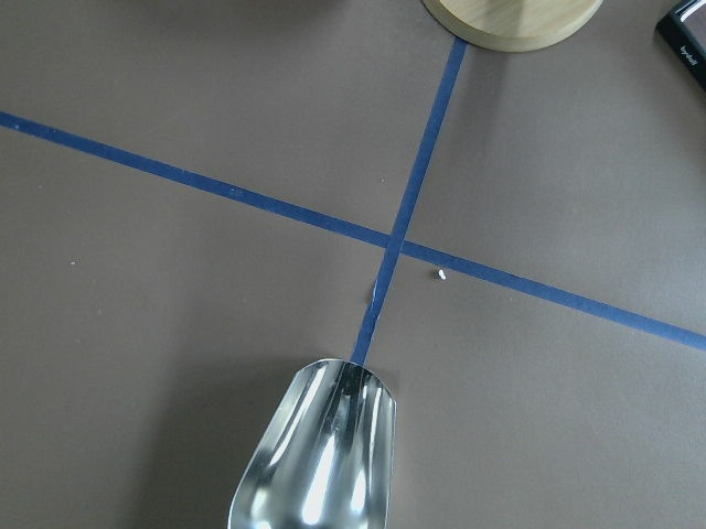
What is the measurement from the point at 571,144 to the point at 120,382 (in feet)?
1.186

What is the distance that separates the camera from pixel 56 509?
0.349m

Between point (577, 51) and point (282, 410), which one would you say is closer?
point (282, 410)

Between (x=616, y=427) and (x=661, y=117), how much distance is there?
224 mm

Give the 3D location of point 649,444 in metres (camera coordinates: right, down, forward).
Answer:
(0.205, 0.127, 0.354)

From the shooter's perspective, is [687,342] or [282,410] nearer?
[282,410]

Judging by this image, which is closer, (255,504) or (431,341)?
(255,504)

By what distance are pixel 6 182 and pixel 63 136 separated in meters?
0.052

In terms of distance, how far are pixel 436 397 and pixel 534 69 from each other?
24.6 cm

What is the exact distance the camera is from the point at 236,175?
36.5 centimetres

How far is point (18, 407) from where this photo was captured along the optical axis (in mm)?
354

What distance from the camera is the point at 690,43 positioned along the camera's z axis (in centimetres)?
36.0

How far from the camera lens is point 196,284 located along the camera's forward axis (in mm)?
360

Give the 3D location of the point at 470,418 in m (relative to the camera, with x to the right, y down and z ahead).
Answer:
(0.081, 0.108, 0.355)

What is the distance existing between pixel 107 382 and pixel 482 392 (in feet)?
0.858

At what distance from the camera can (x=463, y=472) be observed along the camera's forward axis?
0.352 meters

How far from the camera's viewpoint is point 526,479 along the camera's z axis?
1.155ft

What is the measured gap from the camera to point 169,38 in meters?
0.371

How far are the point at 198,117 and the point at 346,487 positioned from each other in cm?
27.5

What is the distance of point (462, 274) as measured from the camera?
1.184 feet

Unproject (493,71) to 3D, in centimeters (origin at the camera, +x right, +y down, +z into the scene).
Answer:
(10.1, -13.9, 37.0)
